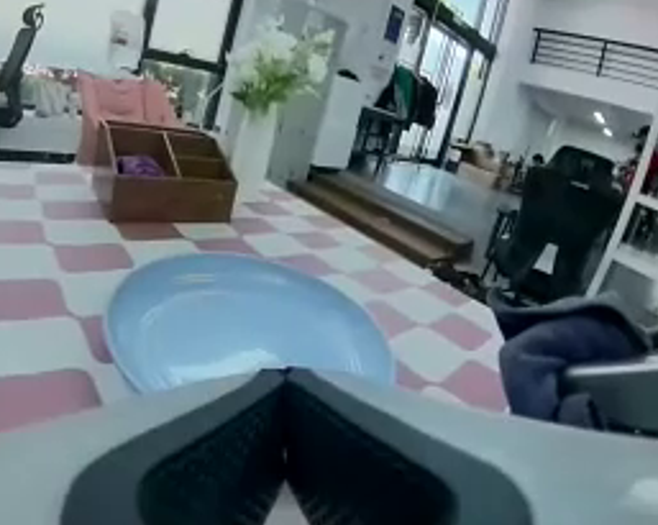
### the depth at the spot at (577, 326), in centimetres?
The camera is separated from the spot at (577, 326) by 17.0 centimetres.

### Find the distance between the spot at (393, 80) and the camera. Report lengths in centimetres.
In camera coordinates, the spot at (393, 80) has a depth of 470.1 centimetres.

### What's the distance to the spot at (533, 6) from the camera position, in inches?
In this image, the depth of the spot at (533, 6) is roughly 170.4 inches.

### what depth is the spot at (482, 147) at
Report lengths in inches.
The camera is separated from the spot at (482, 147) by 205.9 inches.

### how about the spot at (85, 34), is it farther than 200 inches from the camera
No.

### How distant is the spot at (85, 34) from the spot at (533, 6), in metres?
The straight-line distance between the spot at (533, 6) and the spot at (85, 34) is 5.527 metres.

